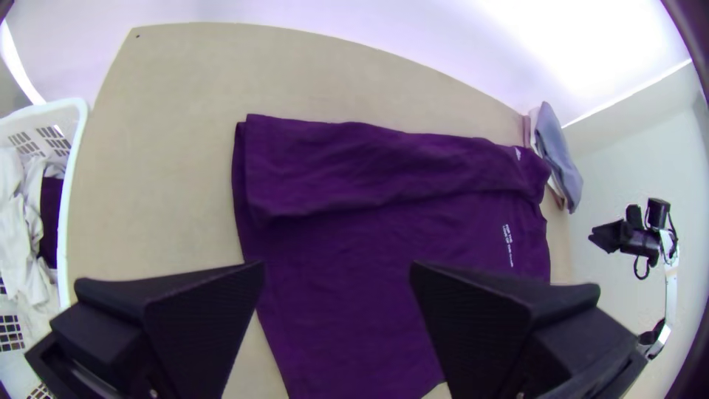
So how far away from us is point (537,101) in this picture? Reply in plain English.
Point (537,101) appears at a camera distance of 0.66 metres.
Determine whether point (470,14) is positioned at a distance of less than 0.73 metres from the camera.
yes
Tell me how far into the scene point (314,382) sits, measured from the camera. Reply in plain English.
The range from the camera to point (314,382) is 0.23 metres.
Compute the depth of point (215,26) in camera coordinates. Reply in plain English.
In this image, the depth of point (215,26) is roughly 0.29 metres.
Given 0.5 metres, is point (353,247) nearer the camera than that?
yes
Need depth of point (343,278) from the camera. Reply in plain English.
Point (343,278) lies at roughly 0.28 metres from the camera.
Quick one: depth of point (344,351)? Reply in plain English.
The camera sees point (344,351) at a depth of 0.26 metres.
